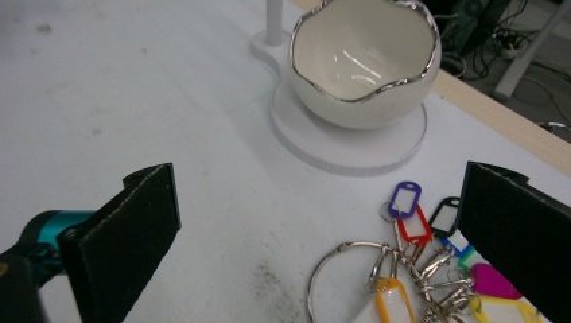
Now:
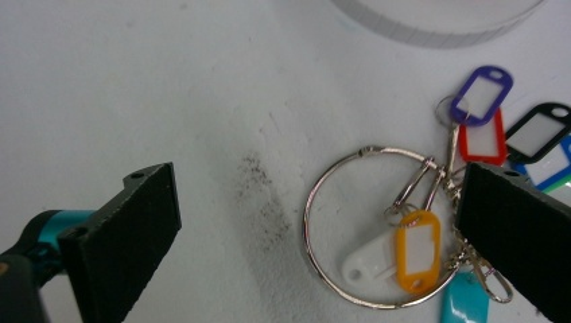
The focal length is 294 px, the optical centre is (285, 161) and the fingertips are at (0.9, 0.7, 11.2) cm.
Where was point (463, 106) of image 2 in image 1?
[396, 207]
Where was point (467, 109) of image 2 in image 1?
[399, 209]
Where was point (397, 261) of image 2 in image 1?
[384, 321]
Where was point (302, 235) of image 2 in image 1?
[309, 318]
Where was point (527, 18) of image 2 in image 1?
[415, 152]
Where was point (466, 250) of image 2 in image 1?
[433, 308]
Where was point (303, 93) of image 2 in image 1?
[291, 216]
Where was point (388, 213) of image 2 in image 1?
[367, 288]
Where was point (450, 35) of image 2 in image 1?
[374, 168]
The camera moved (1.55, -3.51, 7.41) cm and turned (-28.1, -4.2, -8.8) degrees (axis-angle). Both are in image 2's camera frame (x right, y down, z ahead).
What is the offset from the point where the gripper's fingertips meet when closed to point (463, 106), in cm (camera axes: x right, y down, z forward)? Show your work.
In image 1: (396, 207)
Lens distortion: small
Corrected for the turn = (396, 207) rotated by (28.1, 4.2, 8.8) degrees = (428, 78)
Parallax in x = 428 − 463 = -35 px
Pixels from centre = 428 − 285 = 143 px
Depth = (focal length × move right − pixels from centre × move ahead) ÷ parallax = (294 × 1.55 − 143 × 7.41) ÷ (-35) = (455.7 − 1059.63) ÷ (-35) = -603.93 ÷ (-35) = 17.3 cm
Right of the camera = (x − centre x) × depth ÷ focal length = (463 − 285) × 17.3 ÷ 294 = 10.5 cm
Down from the camera = (y − centre y) × depth ÷ focal length = (106 − 161) × 17.3 ÷ 294 = -3.2 cm
Offset = (right, down, depth) − fingertips = (10.5, -3.2, 17.3) − (0.9, 0.7, 11.2) = (9.6, -3.9, 6.1) cm
Would closing now pinch that exact spot? no
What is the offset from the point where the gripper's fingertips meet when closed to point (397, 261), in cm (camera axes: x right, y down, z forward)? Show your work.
In image 1: (384, 321)
Lens distortion: small
Corrected for the turn = (384, 321) rotated by (28.1, 4.2, 8.8) degrees = (381, 178)
Parallax in y = 178 − 261 = -83 px
Pixels from centre = 178 − 161 = 17 px
Depth = (focal length × move down − pixels from centre × move ahead) ÷ parallax = (294 × (-3.51) − 17 × 7.41) ÷ (-83) = (-1031.94 − 125.97) ÷ (-83) = -1157.91 ÷ (-83) = 14.0 cm
Right of the camera = (x − centre x) × depth ÷ focal length = (397 − 285) × 14.0 ÷ 294 = 5.3 cm
Down from the camera = (y − centre y) × depth ÷ focal length = (261 − 161) × 14.0 ÷ 294 = 4.8 cm
Offset = (right, down, depth) − fingertips = (5.3, 4.8, 14.0) − (0.9, 0.7, 11.2) = (4.4, 4.1, 2.8) cm
Would closing now pinch that exact spot? no
